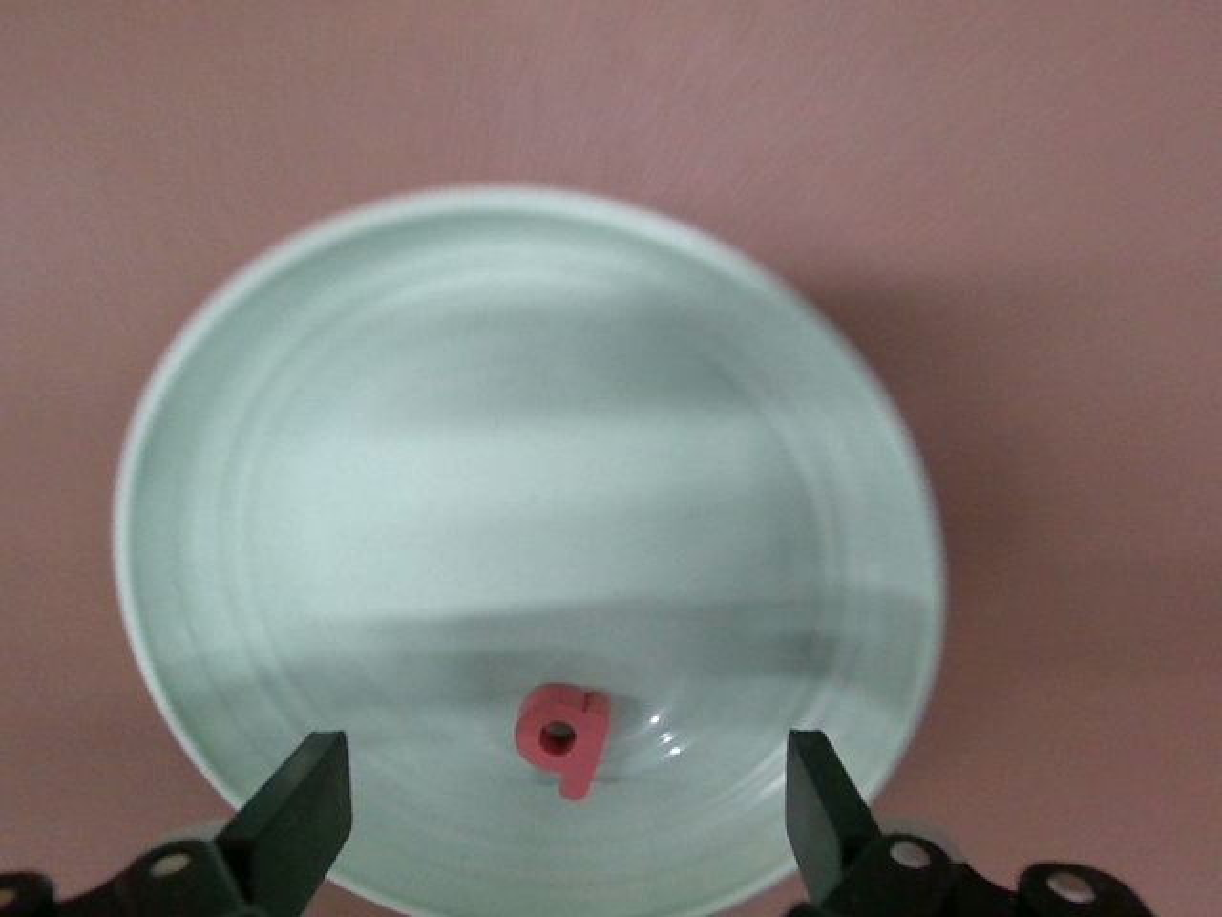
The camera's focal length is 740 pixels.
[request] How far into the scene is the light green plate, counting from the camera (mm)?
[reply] about 189 millimetres
